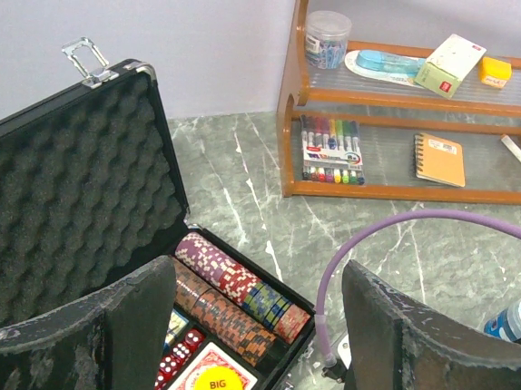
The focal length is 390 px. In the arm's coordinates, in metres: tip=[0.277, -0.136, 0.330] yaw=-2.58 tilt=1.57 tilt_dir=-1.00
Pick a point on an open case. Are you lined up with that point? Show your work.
Open case: at (27, 200)
Spot straight below the gripper: below the picture
Error right in the picture ≈ -0.184 m
Error up in the picture ≈ 0.135 m
Picture right, in the arm's axes = (cos(yaw), sin(yaw)) = (cos(-2.58), sin(-2.58)) = (-0.846, -0.533)
Picture up, in the arm's axes = (-sin(yaw), cos(yaw)) = (0.533, -0.846)
Move = error right × picture right + error up × picture up = -0.184 × (-0.846, -0.533) + 0.135 × (0.533, -0.846) = (0.228, -0.016) m
Goal = tip + move = (0.277, -0.136) + (0.228, -0.016) = (0.505, -0.152) m
Length of the move = √(0.228² + (-0.016)²) = 0.229 m
Lined up (within 0.02 m)? 0.229 ≥ 0.02, so no
